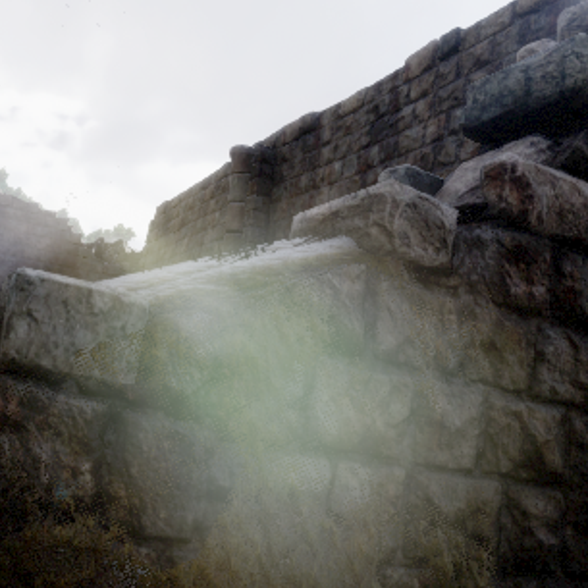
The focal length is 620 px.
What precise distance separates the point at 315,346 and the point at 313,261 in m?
0.40

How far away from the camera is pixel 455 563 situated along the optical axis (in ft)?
9.86

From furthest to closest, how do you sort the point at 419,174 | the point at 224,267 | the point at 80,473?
the point at 419,174 → the point at 224,267 → the point at 80,473

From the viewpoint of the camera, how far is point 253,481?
2.52m

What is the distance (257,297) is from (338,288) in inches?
16.0

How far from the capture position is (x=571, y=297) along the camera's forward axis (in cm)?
362

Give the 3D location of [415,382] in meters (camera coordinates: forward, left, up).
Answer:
(3.01, -0.53, -0.41)

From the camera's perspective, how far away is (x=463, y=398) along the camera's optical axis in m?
3.16

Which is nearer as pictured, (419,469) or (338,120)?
(419,469)

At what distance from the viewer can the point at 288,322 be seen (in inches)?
105

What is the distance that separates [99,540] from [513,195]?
2.59m

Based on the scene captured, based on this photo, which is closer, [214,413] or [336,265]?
[214,413]

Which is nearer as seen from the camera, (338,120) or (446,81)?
(446,81)

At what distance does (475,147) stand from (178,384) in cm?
731

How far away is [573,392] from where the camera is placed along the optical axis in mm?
3571

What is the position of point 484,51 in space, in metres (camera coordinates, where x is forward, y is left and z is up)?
(8.93, -2.49, 3.28)

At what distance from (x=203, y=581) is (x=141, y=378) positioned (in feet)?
2.65

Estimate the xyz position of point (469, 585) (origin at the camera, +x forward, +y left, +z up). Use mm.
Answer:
(3034, -758, -1311)

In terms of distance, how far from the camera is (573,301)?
11.9ft

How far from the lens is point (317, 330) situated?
8.98 ft

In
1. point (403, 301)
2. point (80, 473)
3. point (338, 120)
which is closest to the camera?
point (80, 473)

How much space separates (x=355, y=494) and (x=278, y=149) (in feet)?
37.3

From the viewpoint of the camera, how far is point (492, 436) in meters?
3.24
